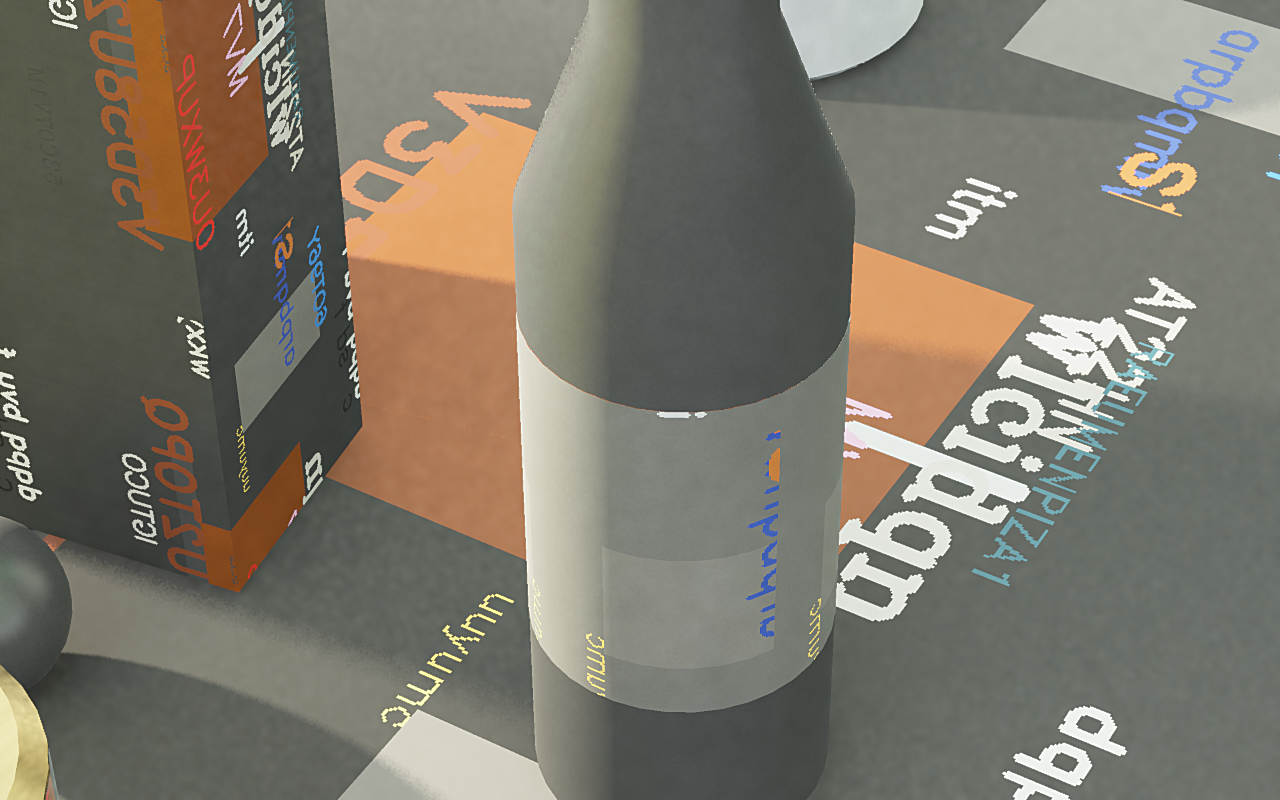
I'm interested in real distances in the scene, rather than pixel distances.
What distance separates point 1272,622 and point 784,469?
0.512ft

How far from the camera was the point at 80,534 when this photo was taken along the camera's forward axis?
0.656 m

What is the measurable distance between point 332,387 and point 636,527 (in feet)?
0.487

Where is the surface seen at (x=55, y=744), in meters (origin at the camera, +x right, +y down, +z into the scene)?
(-0.120, 0.071, 0.614)

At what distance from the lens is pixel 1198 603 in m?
0.643

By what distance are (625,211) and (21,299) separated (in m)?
0.172

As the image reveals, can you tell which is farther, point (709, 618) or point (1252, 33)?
point (1252, 33)

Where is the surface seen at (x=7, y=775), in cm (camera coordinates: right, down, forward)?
(-9.7, 5.8, 46.1)

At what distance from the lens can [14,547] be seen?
60.5 cm

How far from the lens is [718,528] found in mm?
535

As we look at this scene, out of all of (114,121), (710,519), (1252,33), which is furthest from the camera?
(1252,33)

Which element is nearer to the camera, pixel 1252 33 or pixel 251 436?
pixel 251 436

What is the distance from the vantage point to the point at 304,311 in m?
0.641

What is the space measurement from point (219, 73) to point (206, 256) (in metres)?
0.038

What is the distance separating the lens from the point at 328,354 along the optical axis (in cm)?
65.9

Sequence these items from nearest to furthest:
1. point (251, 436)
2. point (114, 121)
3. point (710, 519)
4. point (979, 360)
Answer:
point (710, 519) < point (114, 121) < point (251, 436) < point (979, 360)

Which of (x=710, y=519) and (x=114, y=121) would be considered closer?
(x=710, y=519)

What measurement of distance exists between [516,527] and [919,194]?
156 mm

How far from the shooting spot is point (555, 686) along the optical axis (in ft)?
1.900

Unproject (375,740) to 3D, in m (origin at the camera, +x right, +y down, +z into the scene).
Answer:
(-0.054, 0.070, 0.614)

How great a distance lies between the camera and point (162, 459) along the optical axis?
24.75 inches

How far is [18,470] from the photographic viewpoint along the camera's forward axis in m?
0.651

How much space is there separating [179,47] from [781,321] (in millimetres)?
131
